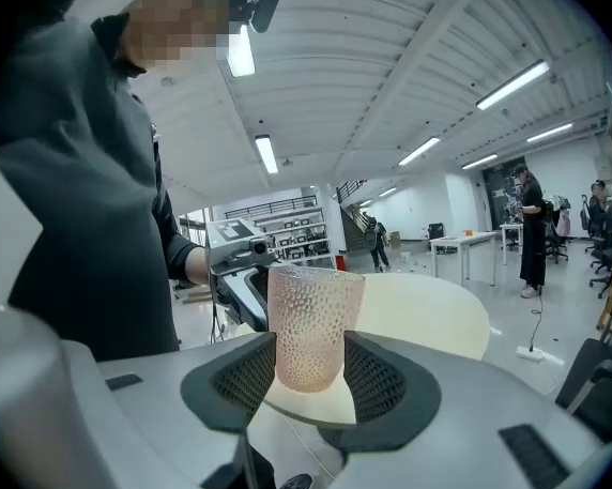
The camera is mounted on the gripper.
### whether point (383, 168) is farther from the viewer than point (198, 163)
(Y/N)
Y.

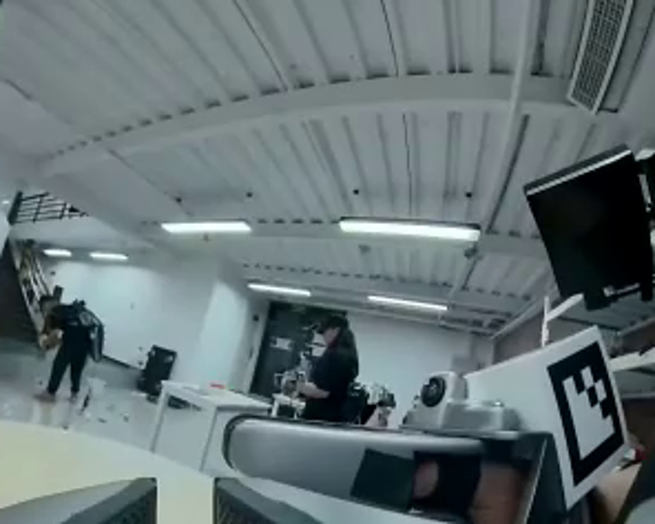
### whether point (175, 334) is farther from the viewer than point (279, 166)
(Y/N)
Y.

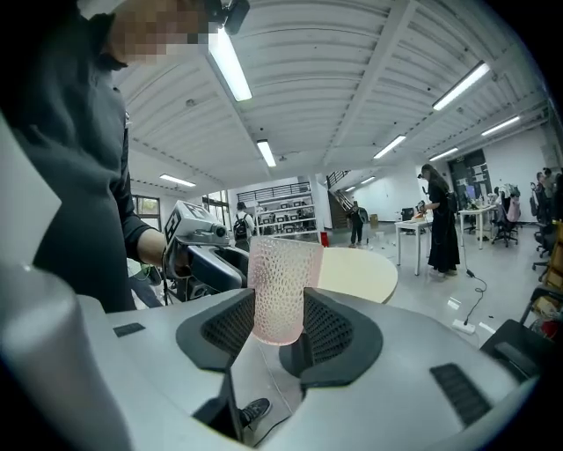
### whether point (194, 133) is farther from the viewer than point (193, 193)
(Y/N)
N.

